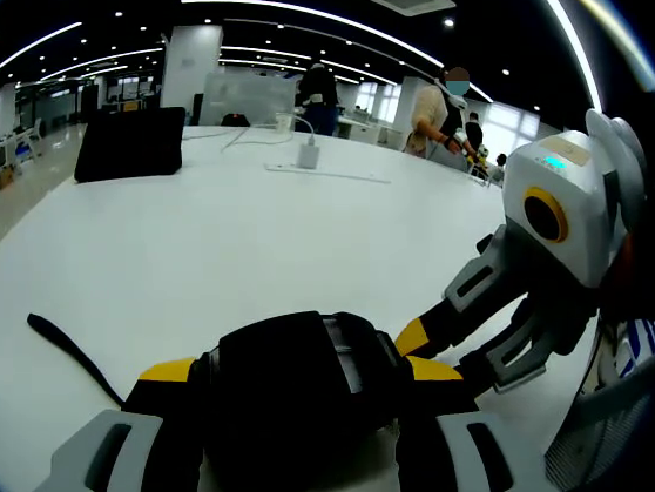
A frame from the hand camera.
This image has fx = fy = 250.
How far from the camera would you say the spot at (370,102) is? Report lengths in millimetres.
5495 millimetres
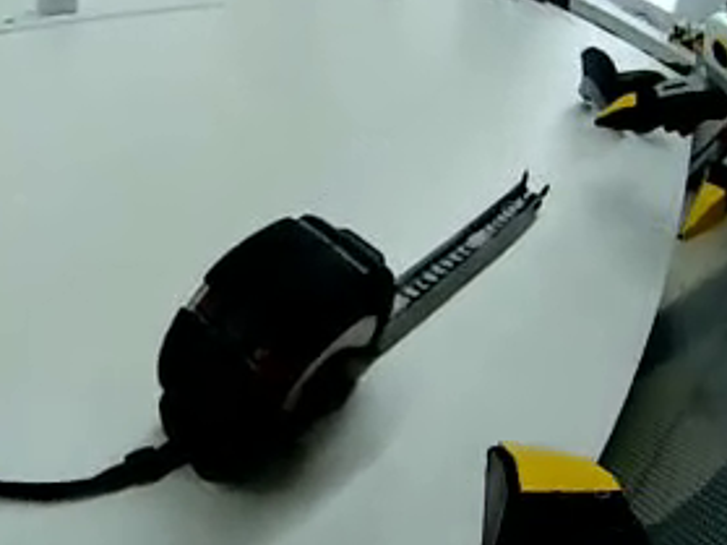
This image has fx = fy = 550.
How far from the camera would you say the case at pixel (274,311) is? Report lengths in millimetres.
152 millimetres
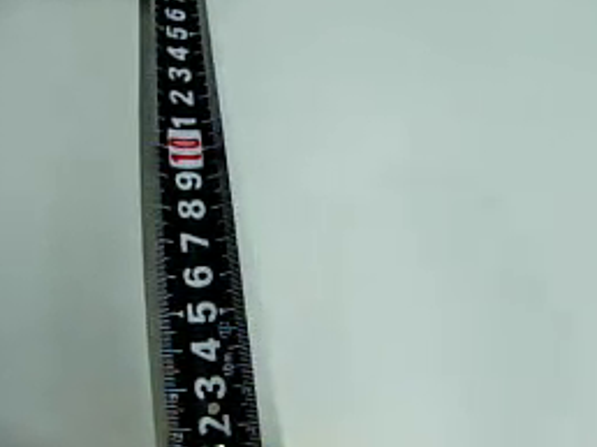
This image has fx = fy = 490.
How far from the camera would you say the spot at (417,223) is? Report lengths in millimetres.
160 millimetres
